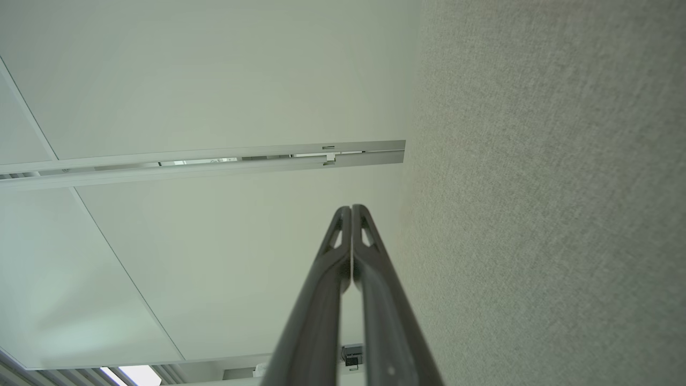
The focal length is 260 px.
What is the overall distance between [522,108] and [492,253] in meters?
0.104

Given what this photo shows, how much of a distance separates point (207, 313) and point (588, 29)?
1318 millimetres

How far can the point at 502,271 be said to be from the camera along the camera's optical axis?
0.185m

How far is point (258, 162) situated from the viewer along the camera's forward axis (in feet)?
2.522

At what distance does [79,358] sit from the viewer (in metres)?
1.182

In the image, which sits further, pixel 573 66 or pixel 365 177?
pixel 365 177

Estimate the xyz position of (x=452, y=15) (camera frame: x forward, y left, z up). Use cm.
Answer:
(24.1, -10.3, 16.5)

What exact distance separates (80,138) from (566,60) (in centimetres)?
100.5

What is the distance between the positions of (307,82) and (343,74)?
9.2cm

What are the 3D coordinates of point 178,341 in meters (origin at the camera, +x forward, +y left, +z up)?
(1.174, 0.738, -0.675)

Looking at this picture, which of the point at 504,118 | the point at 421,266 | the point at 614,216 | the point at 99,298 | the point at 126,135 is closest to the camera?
the point at 614,216

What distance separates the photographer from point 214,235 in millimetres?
889

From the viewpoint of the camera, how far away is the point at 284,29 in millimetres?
606

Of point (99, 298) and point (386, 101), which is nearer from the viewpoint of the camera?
point (386, 101)

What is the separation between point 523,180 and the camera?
162 mm

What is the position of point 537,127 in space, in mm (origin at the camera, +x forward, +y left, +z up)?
(150, -113, 37)

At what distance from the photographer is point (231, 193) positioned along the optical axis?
81.4 centimetres

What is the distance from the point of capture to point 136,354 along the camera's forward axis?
1198 millimetres

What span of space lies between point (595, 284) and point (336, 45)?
25.87 inches

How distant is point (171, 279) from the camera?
976mm

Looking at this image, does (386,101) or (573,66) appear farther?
(386,101)

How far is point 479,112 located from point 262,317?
1192mm

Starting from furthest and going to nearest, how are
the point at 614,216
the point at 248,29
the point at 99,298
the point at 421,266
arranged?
the point at 99,298 > the point at 248,29 > the point at 421,266 > the point at 614,216
